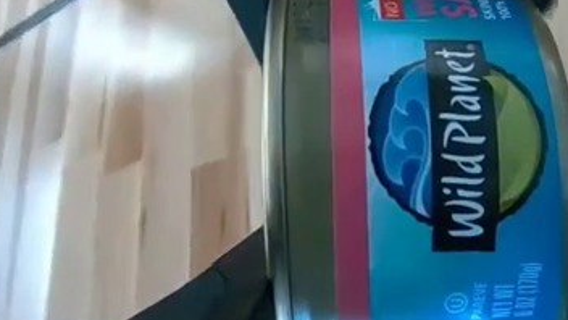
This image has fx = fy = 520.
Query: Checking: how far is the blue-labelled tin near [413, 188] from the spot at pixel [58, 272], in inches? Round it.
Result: The blue-labelled tin near [413, 188] and the spot at pixel [58, 272] are 14 in apart.
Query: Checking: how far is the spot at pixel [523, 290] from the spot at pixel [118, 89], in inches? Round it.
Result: The spot at pixel [523, 290] and the spot at pixel [118, 89] are 14 in apart.
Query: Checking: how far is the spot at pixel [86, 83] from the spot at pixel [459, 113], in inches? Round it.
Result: The spot at pixel [86, 83] and the spot at pixel [459, 113] are 15 in apart.
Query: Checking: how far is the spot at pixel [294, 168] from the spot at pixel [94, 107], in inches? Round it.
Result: The spot at pixel [294, 168] and the spot at pixel [94, 107] are 14 in apart.
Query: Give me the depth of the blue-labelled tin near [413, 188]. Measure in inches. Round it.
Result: The blue-labelled tin near [413, 188] sits 3 in from the camera.
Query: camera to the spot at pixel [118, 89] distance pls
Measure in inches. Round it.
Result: The spot at pixel [118, 89] lies at roughly 15 in from the camera.
